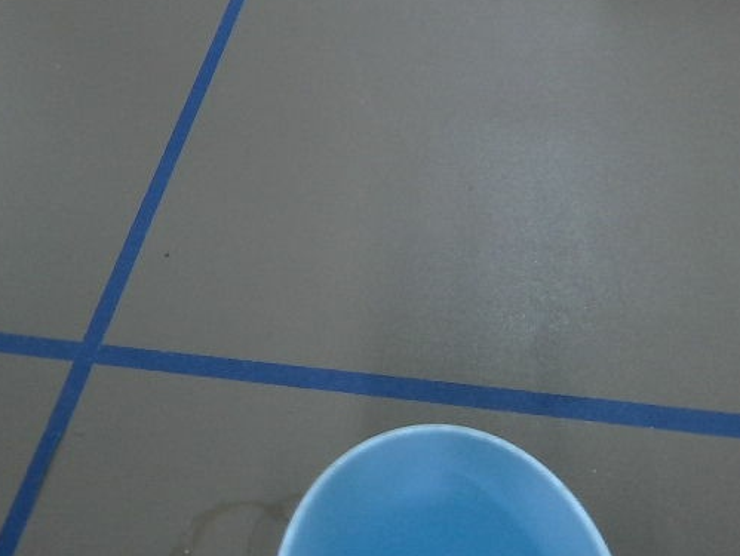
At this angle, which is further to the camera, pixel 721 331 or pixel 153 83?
pixel 153 83

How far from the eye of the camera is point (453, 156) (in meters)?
0.360

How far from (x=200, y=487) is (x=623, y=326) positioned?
194 millimetres

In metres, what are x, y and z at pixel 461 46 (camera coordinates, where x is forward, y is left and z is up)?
(0.401, -0.054, 0.137)

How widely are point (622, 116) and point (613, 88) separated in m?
0.021

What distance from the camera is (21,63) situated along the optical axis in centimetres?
44.2

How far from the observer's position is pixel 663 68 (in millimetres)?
374

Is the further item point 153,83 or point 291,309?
point 153,83

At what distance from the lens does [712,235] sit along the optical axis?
31.7cm

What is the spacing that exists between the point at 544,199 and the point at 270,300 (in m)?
0.144

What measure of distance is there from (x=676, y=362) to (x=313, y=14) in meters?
0.299

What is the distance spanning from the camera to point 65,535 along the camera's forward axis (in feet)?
0.928

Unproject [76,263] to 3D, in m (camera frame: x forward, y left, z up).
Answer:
(0.354, 0.151, 0.008)

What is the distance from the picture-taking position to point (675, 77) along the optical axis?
14.55 inches

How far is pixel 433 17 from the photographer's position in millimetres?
418

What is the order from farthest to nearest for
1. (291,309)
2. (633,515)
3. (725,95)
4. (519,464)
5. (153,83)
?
(153,83) → (725,95) → (291,309) → (633,515) → (519,464)

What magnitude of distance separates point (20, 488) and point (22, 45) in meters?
0.299

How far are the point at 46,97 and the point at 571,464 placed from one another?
1.205 feet

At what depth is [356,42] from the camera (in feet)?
1.359

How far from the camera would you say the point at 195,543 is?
275mm

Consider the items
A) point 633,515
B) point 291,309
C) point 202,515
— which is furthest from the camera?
point 291,309

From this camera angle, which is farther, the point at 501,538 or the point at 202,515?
the point at 202,515

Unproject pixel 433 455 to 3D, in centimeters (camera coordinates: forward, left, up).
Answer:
(14.4, -1.3, -3.7)
